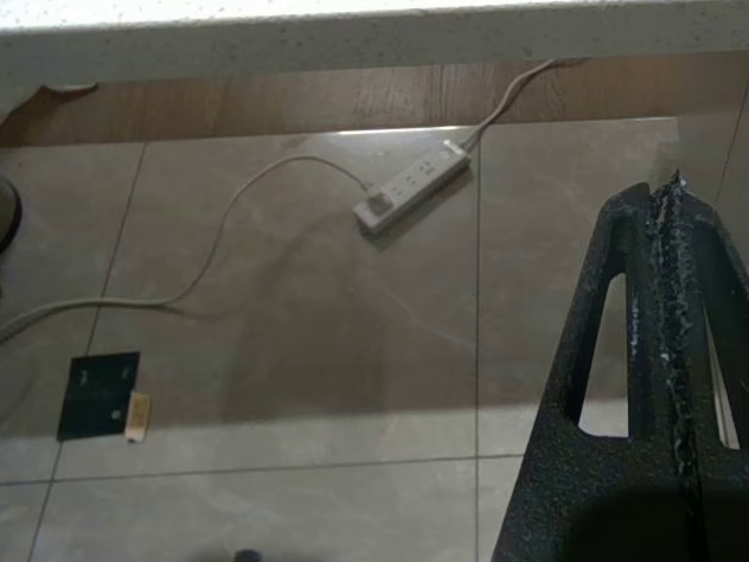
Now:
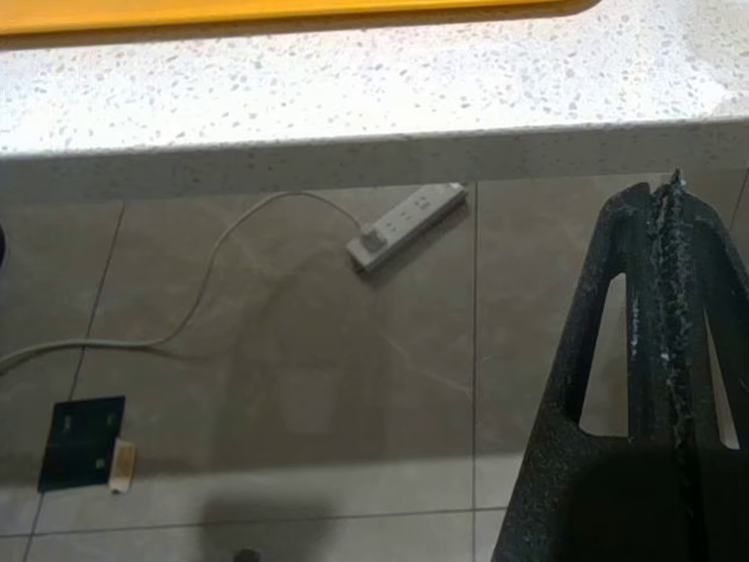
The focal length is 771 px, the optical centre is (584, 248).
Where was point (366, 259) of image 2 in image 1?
[373, 221]
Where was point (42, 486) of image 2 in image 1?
[60, 436]
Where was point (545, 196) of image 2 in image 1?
[546, 162]
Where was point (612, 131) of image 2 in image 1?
[606, 6]
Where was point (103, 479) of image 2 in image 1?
[119, 429]
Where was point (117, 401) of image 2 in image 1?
[132, 356]
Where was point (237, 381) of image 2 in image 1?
[248, 337]
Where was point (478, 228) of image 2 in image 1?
[481, 192]
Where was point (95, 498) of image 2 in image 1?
[111, 447]
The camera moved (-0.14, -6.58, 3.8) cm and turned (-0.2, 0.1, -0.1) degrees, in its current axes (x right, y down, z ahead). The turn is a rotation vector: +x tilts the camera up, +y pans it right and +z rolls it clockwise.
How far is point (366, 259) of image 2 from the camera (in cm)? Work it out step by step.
Match in image 1: (373, 221)
Lens distortion: small
Corrected for the turn = (373, 221) rotated by (0.2, -0.1, 0.1) degrees = (372, 218)
Shift in y = 218 - 259 = -41 px
Pixels from centre = 218 - 248 = -30 px
Depth = (focal length × move down - pixels from centre × move ahead) / shift = (771 × (-6.58) - (-30) × 3.8) / (-41) = (-5073.18 - (-114)) / (-41) = -4959.18 / (-41) = 121.0 cm
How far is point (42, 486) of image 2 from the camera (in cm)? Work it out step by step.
Match in image 1: (60, 436)
Lens distortion: too large to triangulate
Depth by eye ≈ 106.3 cm
